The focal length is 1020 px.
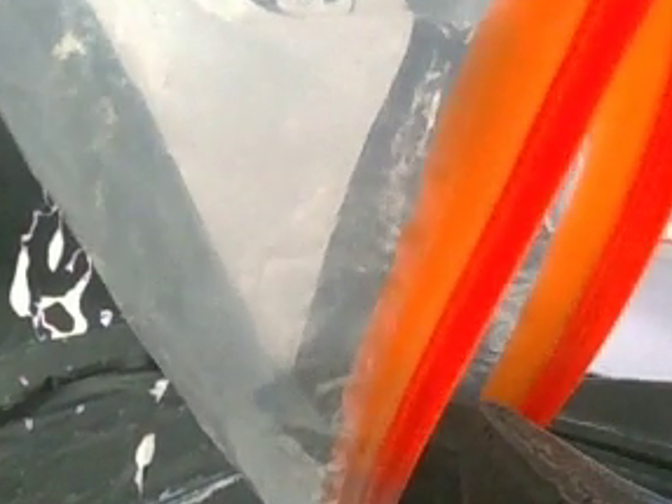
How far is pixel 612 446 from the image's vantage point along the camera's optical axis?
0.16 m

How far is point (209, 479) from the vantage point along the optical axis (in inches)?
19.14

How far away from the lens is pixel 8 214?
0.34m

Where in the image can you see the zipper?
[572, 144]

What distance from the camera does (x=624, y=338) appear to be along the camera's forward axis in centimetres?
85.3

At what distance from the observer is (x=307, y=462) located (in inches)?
6.47

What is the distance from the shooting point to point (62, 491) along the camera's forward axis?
40.1cm

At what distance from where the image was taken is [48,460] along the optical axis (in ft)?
1.28

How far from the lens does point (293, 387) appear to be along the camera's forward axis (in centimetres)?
16.2

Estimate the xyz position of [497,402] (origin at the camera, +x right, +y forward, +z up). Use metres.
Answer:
(0.023, 0.149, -0.022)
